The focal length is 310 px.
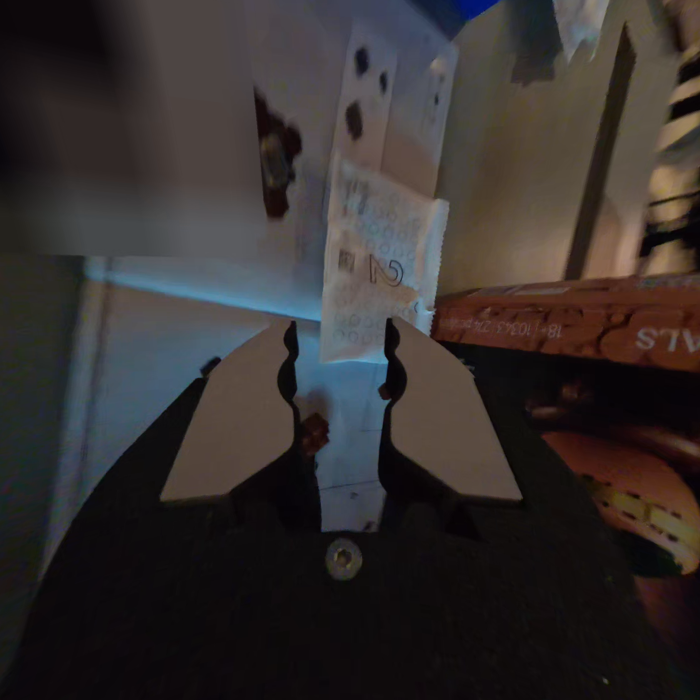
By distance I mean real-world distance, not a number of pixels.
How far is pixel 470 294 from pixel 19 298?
24.1 cm

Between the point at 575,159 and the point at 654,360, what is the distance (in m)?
0.296

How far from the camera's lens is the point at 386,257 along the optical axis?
0.180 metres

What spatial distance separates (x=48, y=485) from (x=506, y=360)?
0.213 metres

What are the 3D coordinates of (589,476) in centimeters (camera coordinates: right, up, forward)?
(10.2, -5.3, 13.4)

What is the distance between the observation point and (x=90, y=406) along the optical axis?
0.397ft

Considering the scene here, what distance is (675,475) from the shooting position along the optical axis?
116 millimetres

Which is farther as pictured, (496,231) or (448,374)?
(496,231)

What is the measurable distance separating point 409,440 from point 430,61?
241mm

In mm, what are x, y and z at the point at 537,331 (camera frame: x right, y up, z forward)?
(98, 10, 162)

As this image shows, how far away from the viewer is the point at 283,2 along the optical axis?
14.2 centimetres

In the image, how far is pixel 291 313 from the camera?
0.534ft

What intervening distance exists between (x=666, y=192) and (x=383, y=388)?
3800mm

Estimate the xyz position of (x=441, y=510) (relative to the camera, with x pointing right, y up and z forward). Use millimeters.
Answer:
(19, -33, 65)

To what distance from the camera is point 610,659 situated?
4.1cm

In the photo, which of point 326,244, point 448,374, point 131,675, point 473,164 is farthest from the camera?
point 473,164

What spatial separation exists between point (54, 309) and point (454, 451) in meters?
0.143

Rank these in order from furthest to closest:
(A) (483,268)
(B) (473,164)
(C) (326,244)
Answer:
(A) (483,268), (B) (473,164), (C) (326,244)

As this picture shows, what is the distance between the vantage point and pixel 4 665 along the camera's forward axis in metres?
0.117

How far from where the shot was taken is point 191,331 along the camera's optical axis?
0.450 ft

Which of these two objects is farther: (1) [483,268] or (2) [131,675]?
(1) [483,268]

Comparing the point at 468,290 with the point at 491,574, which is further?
the point at 468,290

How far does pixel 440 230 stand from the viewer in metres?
0.197
